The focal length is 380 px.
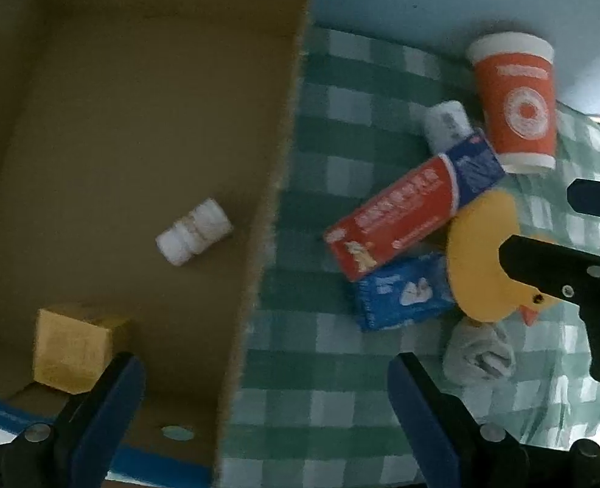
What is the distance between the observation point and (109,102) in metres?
0.261

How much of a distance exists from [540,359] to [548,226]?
129 millimetres

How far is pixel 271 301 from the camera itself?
0.973 ft

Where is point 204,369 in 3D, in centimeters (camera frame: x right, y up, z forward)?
(-7.1, -9.4, 26.4)

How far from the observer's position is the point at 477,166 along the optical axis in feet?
0.774

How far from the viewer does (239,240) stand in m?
0.274

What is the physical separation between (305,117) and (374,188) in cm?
8.5

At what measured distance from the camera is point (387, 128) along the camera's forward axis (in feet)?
1.024

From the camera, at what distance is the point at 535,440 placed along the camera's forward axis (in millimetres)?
297

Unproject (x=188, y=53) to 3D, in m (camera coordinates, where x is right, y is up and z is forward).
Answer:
(-0.089, 0.160, 0.273)

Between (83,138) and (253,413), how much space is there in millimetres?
266

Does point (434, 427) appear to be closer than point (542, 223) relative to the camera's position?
Yes

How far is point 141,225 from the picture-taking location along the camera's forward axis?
0.261 m

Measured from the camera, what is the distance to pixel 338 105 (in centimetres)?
31.2

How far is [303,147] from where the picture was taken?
1.010 ft

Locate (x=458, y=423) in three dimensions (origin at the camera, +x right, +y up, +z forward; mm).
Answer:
(36, -39, 71)

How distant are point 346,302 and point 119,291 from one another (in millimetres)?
179

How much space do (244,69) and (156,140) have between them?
3.67 inches

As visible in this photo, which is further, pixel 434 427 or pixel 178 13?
pixel 178 13

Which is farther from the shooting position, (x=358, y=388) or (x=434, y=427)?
(x=358, y=388)

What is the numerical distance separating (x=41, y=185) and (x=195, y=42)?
17.6cm
